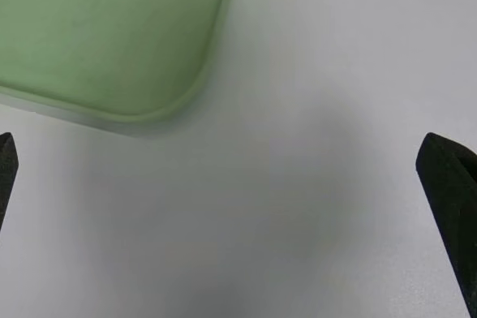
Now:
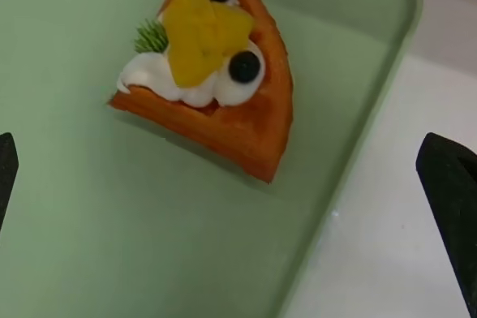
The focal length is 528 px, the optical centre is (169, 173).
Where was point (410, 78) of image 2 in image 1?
out of view
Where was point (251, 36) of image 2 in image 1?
out of view
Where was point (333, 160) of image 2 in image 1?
out of view
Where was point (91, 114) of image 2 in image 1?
out of view
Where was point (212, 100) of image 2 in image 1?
out of view
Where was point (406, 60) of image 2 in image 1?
out of view
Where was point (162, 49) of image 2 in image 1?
out of view
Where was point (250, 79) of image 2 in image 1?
out of view
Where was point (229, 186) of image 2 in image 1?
out of view
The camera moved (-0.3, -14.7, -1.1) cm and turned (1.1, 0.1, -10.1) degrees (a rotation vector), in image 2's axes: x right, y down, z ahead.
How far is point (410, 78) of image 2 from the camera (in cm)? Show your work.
Match in image 1: out of view, so can't triangulate
Estimated depth ~ 25.4 cm
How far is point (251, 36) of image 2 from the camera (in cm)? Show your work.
Match in image 1: out of view, so can't triangulate
Estimated depth ~ 22.6 cm
